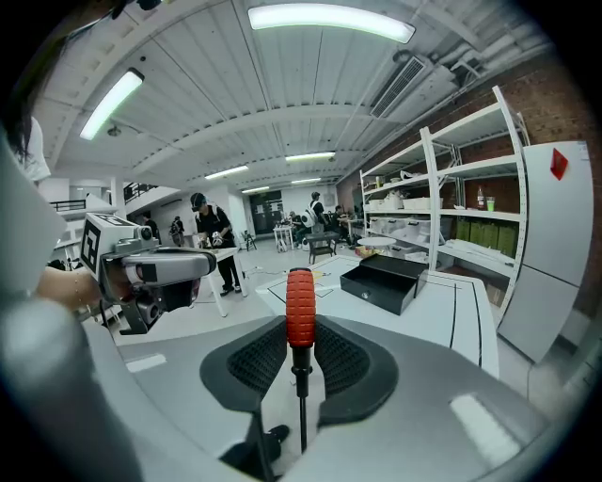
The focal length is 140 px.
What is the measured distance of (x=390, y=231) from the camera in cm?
219.4

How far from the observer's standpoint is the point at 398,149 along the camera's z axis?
2.339 meters

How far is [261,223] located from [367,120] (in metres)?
4.671

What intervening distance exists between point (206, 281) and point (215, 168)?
3.264m

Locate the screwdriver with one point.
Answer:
(299,308)

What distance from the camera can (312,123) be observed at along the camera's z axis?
2.343 meters

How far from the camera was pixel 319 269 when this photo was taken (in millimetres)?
752

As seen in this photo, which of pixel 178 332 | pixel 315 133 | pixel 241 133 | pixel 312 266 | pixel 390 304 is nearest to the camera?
pixel 390 304

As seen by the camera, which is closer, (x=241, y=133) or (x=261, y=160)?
(x=241, y=133)

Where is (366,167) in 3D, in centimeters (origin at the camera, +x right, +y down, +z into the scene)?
(206.6, -244.2, 390.1)

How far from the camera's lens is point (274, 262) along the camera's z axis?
3509mm

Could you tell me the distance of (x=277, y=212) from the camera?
539.1 cm

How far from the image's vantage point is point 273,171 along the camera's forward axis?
15.977 feet

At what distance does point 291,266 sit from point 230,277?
1.291m

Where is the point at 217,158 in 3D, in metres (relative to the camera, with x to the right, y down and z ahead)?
(-2.122, -2.225, 3.035)

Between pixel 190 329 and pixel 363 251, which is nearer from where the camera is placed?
pixel 190 329

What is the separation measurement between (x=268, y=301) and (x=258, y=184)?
223.91 inches

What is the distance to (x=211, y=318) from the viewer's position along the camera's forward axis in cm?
154.1
